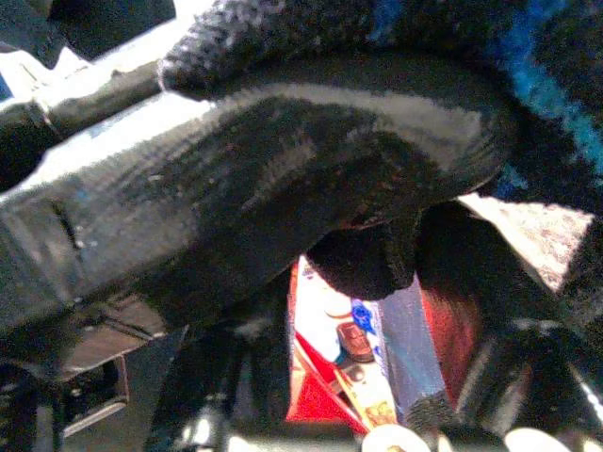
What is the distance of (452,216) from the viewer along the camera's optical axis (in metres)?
0.076

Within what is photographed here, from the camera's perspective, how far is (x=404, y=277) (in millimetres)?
79

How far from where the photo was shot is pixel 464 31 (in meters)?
0.050

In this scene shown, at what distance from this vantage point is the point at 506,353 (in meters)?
0.056

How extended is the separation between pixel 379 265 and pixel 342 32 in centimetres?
4.3

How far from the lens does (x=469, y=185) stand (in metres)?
0.056

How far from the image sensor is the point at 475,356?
5.9 centimetres

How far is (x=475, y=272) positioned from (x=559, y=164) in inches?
0.83

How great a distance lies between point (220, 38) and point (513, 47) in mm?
38

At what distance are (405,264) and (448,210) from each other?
0.014 m

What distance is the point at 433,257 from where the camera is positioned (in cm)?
7.6

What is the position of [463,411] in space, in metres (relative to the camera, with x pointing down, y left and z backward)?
(0.032, -0.026, -0.062)

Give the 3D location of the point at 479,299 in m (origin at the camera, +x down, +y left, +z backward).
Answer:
(0.013, -0.028, -0.061)

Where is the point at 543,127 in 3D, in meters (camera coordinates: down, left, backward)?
(-0.012, -0.033, -0.052)

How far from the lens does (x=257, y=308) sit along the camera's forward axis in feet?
0.199

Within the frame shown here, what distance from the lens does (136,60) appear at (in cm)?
5.5

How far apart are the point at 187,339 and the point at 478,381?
0.046 metres
